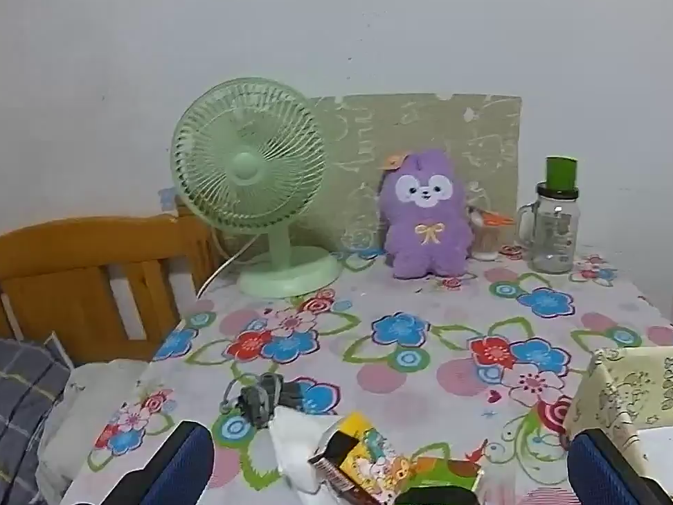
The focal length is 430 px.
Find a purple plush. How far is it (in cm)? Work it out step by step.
Position in the image: (428, 218)
Opposite edges: (382, 222), (467, 209)
Apparent size = √((467 - 382)² + (222 - 209)²) = 86 px
True size ≈ 14.1 cm
Depth = focal length · true size / apparent size = 430 · 14.1 / 86 = 70.5 cm
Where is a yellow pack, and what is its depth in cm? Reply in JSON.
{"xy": [368, 443], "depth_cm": 30.0}
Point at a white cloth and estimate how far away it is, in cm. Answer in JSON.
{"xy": [296, 447], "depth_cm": 30.0}
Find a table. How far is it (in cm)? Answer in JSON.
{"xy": [454, 332], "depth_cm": 52.6}
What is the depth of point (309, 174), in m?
0.54
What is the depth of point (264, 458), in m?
0.35
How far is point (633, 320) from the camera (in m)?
0.53
